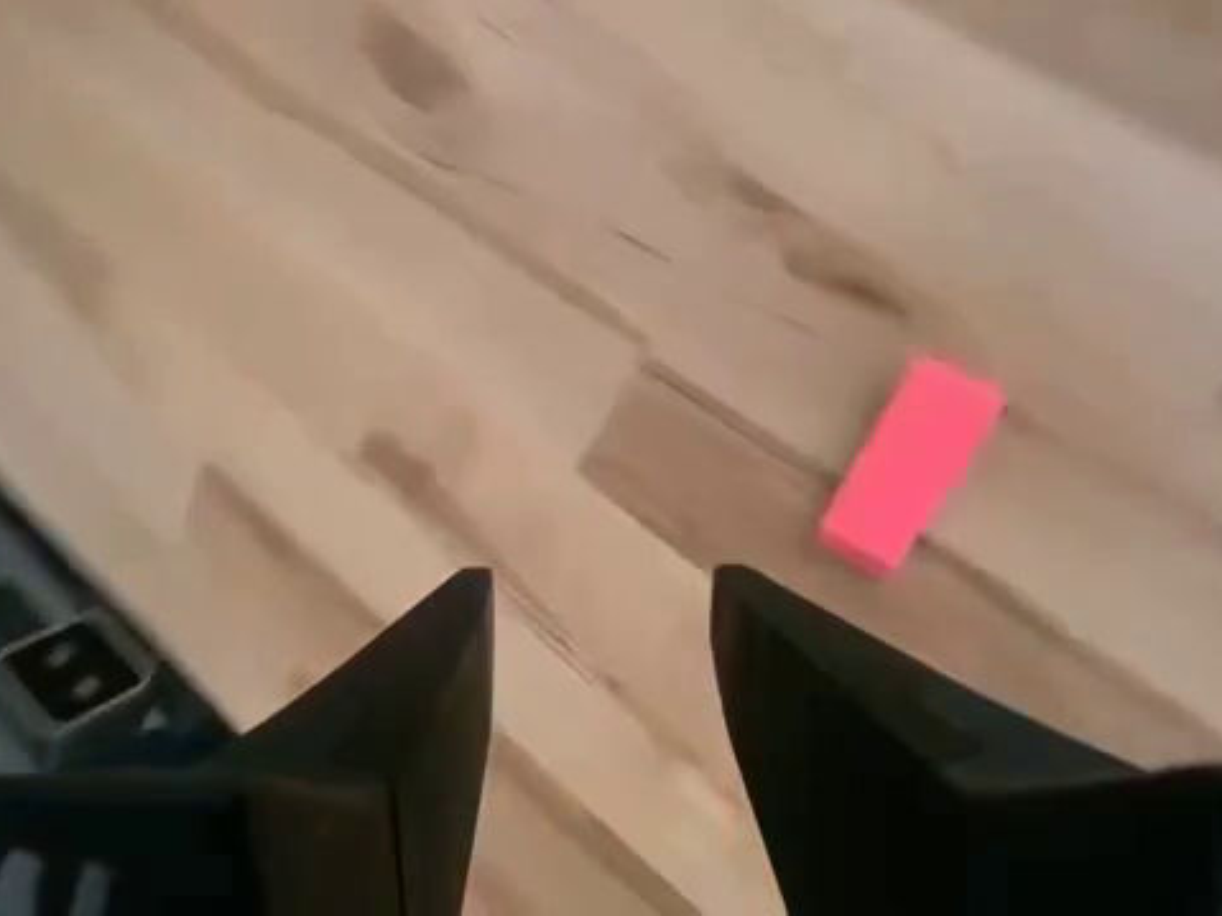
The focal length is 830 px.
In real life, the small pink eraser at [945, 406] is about 4.9 centimeters long.
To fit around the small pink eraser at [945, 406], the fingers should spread 2.0 centimeters.
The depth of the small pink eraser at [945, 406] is 17.8 centimeters.
